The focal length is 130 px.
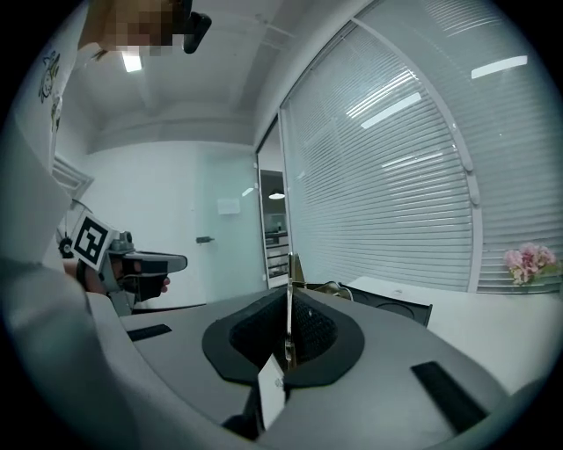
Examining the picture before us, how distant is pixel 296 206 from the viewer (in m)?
1.036

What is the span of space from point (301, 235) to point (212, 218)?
4.089ft

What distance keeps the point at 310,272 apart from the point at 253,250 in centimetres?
114.8

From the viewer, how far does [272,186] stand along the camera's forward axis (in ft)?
8.021

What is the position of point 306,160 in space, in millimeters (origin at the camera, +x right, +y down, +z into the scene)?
(152, -438, 887)

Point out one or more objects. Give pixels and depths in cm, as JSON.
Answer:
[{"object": "container", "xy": [391, 307], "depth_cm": 19.5}]

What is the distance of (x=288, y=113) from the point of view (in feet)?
3.469

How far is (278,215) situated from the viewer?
2361 millimetres

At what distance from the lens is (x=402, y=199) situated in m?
0.383

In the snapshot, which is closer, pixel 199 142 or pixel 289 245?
pixel 289 245

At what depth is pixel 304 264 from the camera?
0.958 metres

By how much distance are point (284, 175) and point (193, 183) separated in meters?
1.293

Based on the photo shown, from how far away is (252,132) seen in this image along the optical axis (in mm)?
2080

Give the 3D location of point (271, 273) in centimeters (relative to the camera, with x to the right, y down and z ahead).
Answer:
(-23.6, 89.5, 219.1)

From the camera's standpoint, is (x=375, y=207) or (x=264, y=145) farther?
(x=264, y=145)

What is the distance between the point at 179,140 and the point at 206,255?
5.901 ft

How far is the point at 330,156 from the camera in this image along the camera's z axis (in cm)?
69.1

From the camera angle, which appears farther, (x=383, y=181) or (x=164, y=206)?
(x=164, y=206)
